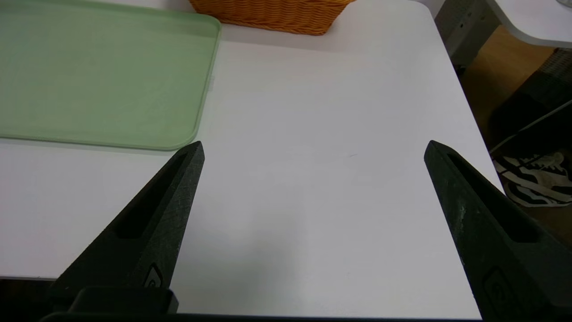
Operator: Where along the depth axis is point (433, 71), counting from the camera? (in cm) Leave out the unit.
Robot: 48.4
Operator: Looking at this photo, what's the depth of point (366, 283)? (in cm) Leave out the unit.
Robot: 29.0
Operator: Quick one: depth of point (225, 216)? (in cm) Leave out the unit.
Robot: 31.0
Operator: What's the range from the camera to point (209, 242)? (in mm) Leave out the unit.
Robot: 294
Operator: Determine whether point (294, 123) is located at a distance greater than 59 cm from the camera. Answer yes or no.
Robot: No.
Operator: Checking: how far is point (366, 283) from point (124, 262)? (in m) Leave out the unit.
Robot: 0.271
